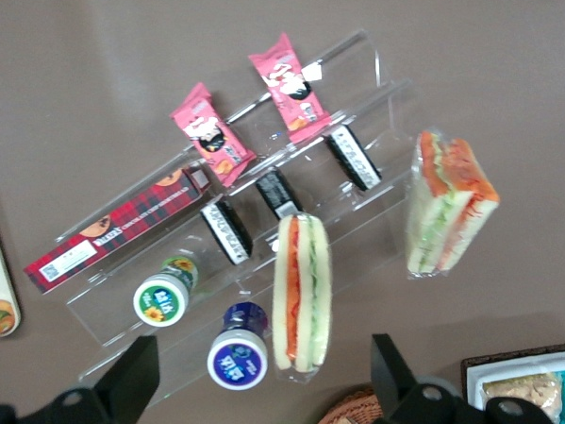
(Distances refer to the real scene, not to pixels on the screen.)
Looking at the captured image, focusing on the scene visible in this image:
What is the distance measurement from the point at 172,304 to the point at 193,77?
1.013 feet

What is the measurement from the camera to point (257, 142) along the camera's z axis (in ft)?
1.719

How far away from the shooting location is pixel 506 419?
0.083 metres

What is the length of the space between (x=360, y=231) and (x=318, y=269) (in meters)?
0.217

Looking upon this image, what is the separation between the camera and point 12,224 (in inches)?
21.74

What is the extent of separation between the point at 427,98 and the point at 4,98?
597mm

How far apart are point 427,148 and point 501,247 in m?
0.311

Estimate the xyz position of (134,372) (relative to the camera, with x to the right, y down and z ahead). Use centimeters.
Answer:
(-4.8, 5.2, 11.9)

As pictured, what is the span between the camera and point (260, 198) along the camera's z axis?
524 mm

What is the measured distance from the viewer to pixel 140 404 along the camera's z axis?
0.404 ft

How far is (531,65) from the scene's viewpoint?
0.498 meters

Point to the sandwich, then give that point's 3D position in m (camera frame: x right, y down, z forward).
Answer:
[301,290], at (0.018, 0.073, 0.340)

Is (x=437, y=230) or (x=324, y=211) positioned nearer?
(x=437, y=230)

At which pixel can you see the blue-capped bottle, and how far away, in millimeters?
[238,356], 337 millimeters

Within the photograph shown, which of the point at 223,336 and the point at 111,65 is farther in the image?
the point at 111,65

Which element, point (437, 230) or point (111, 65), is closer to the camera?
point (437, 230)

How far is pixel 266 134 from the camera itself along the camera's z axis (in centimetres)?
52.1

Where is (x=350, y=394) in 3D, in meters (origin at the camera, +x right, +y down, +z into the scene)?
(0.115, 0.307, 0.606)

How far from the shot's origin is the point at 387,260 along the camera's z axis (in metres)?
0.556
